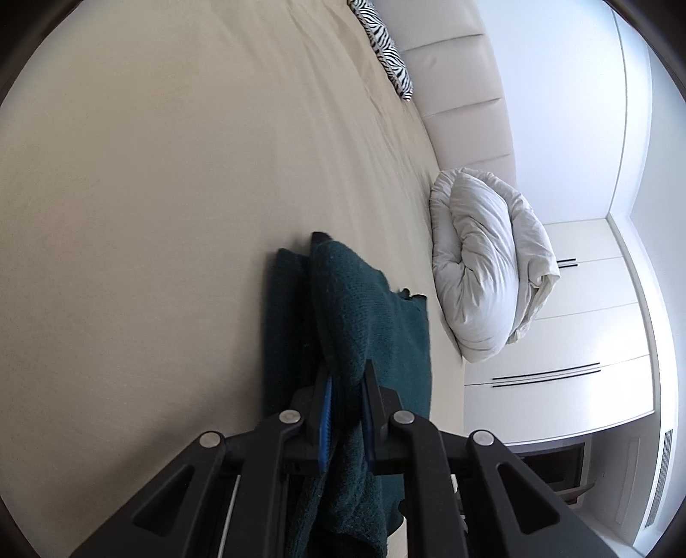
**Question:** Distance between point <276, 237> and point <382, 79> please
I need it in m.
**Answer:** 0.872m

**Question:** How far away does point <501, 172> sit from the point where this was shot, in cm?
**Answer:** 144.9cm

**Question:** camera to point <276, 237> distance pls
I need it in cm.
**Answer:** 15.3cm

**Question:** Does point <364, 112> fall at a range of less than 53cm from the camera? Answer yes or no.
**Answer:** Yes

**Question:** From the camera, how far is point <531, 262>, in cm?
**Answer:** 61.1cm

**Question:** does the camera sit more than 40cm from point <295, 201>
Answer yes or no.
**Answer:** No

